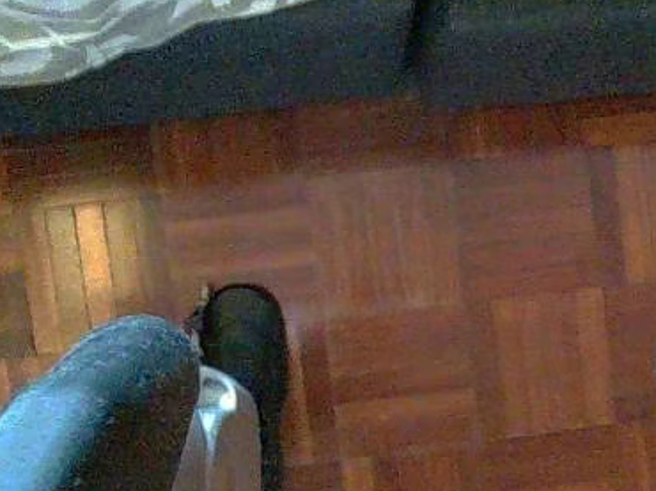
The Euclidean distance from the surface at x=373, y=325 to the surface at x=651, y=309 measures 264 mm.
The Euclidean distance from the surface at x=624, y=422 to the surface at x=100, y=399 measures 659 mm.
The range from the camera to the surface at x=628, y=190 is 647 mm.
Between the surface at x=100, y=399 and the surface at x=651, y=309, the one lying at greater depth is the surface at x=651, y=309.
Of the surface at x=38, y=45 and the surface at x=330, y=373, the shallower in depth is the surface at x=38, y=45.
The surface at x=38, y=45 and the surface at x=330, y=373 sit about 378 mm from each other.
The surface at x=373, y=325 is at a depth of 655 mm.
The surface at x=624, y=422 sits 640 mm from the camera.
